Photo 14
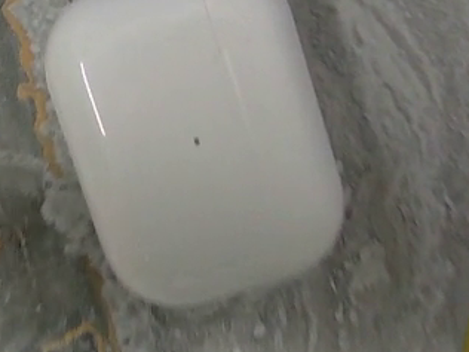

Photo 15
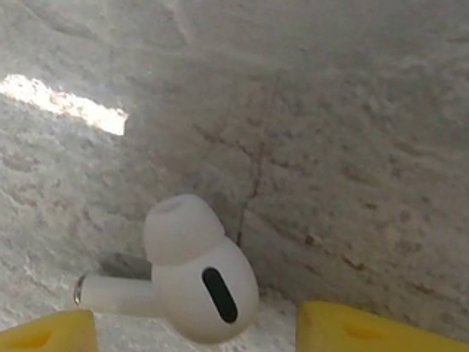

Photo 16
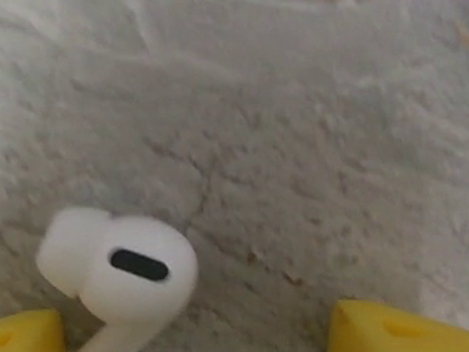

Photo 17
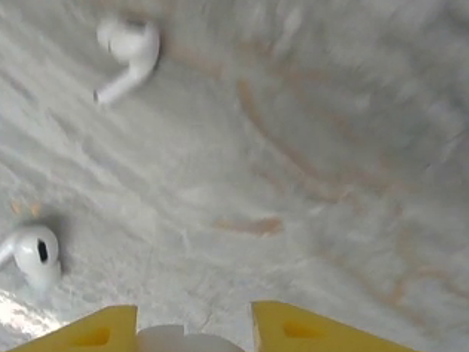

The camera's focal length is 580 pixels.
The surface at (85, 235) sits 0.21 metres from the camera.
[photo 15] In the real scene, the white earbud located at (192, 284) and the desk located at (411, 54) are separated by 0.05 metres, point to point.
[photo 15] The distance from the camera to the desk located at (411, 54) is 0.08 metres.
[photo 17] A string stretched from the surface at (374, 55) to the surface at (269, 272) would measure 0.08 metres.
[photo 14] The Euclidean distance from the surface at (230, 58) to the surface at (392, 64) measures 0.04 metres.
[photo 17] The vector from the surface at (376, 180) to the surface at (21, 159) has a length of 0.12 metres.
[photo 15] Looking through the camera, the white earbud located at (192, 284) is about 0.09 metres away.
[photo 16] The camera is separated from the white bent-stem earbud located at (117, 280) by 0.08 metres.
